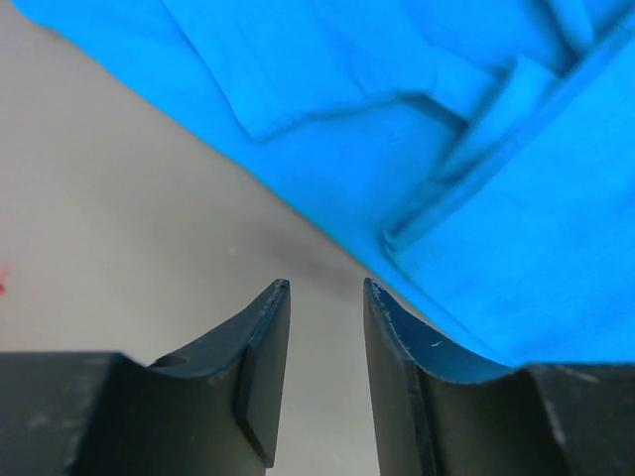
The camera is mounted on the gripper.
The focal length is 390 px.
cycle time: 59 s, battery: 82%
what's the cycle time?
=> the cycle time is 59 s.
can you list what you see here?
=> i see a blue cloth, a plain greyish surface, a small red mark at the left edge and the gripper's two black fingers.
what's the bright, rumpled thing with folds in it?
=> it's a piece of blue fabric, like a cloth or garment.
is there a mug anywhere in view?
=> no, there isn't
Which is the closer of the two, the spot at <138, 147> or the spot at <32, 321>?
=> the spot at <138, 147>
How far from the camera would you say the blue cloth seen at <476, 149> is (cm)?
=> 14.1 centimeters
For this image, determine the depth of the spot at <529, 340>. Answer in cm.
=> 15.1 centimeters
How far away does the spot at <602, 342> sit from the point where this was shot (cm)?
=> 14.6 centimeters
